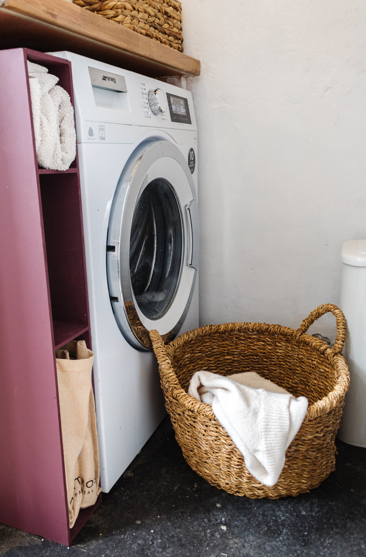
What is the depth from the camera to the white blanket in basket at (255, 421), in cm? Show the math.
Edges: (189, 386), (293, 438)
Actual size across the line of sight ≈ 29.5 cm
Size in pixels = √((293 - 189)² + (438 - 386)²) = 116 px
Focal length ≈ 430 px
Distance from the camera = focal length × actual size / size in pixels = 430 × 29.5 / 116 = 109.4 cm
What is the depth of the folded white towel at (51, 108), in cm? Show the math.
Edges: (47, 69), (58, 170)
Actual size across the line of sight ≈ 21.3 cm
Size in pixels = √((58 - 47)² + (170 - 69)²) = 102 px
Distance from the camera = focal length × actual size / size in pixels = 430 × 21.3 / 102 = 89.8 cm
